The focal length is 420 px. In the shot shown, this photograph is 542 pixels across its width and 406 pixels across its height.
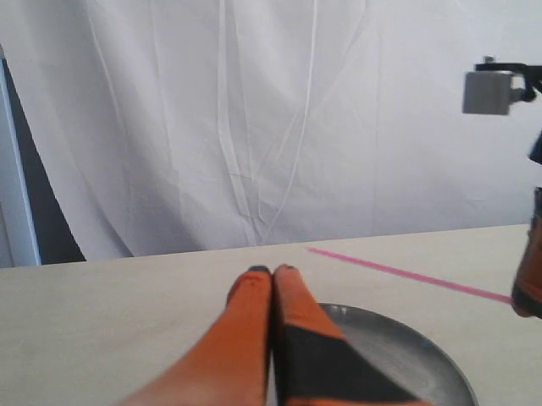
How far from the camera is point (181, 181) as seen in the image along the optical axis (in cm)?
67.4

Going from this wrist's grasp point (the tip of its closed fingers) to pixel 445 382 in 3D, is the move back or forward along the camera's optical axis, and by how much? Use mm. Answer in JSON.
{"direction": "forward", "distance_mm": 246}

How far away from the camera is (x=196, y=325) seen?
1.508 ft

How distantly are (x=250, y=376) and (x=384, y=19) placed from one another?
67.9cm

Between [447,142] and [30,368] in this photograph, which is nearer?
[30,368]

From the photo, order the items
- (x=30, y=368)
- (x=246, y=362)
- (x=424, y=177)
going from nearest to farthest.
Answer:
(x=246, y=362)
(x=30, y=368)
(x=424, y=177)

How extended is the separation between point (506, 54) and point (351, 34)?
0.914 feet

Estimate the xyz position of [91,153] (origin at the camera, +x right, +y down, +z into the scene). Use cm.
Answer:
(-27.6, -4.7, 64.7)

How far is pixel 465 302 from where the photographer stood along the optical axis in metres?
0.500

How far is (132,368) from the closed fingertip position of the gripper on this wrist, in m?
0.338

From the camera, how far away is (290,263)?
598mm

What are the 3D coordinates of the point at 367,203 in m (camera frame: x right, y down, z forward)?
(0.173, 0.034, 0.738)

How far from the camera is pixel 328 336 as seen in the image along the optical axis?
0.080 metres

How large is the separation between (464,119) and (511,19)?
0.573 feet

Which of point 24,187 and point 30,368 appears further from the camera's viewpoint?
point 24,187

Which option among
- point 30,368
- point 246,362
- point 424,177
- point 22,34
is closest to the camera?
point 246,362

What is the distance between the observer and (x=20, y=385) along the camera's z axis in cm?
37.7

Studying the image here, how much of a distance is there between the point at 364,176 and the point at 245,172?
0.684ft

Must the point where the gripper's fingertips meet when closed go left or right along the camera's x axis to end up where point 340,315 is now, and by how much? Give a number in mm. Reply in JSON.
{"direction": "right", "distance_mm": 74}

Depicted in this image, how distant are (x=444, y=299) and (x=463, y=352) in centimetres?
9.9

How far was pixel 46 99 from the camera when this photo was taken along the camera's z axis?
2.014ft

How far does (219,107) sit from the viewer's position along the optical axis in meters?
0.648

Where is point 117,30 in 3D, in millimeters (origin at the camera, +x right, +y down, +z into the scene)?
(-215, -218, 593)

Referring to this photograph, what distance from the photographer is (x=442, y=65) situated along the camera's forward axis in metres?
0.695

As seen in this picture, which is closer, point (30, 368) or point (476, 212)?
point (30, 368)

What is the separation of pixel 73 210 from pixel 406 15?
60.3cm

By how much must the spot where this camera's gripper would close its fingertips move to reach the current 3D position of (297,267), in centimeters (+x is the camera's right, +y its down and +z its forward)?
(3.7, 8.5, 46.4)
